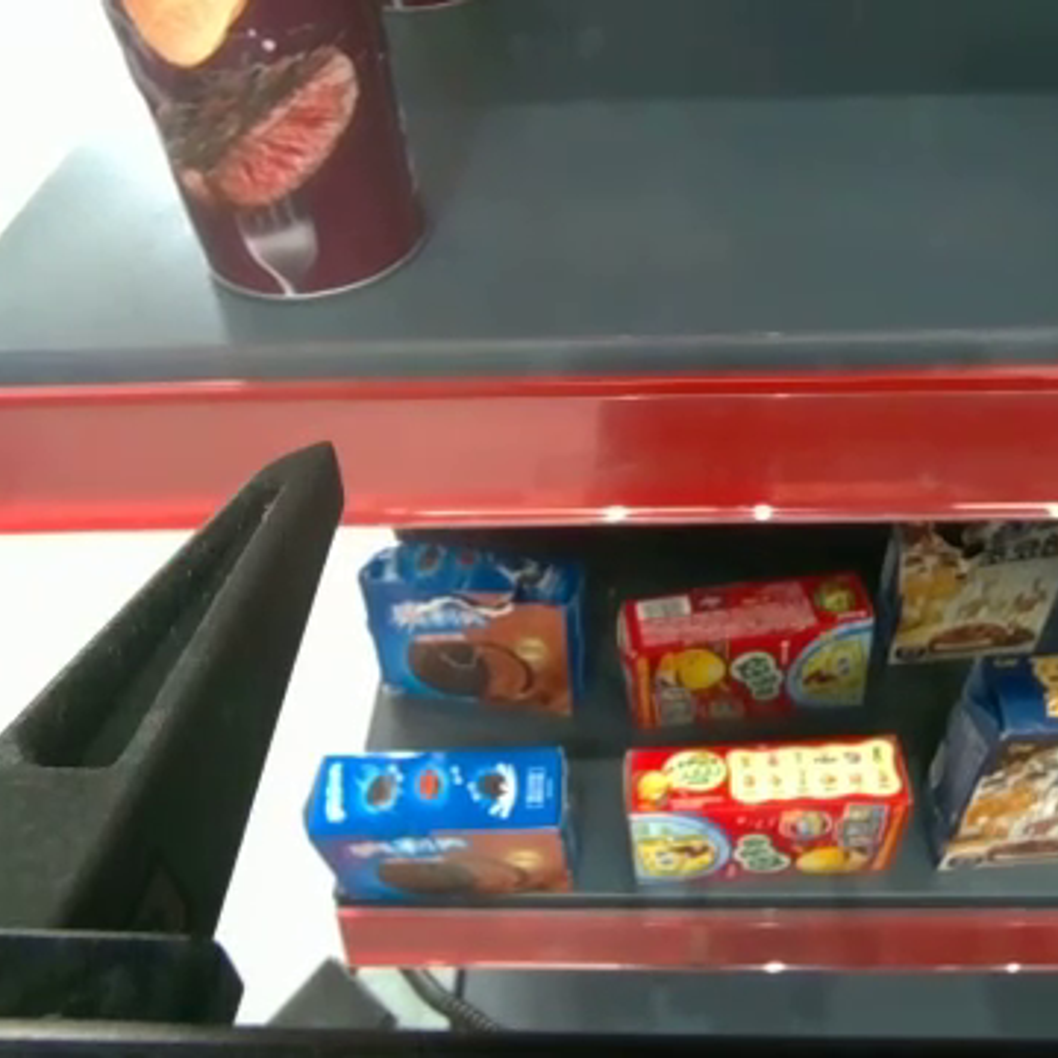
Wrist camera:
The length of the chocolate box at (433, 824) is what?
Around 12.5 centimeters long.
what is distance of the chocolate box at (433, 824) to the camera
Maybe 47.2 centimeters.
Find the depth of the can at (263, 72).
It's 21.9 centimeters away.
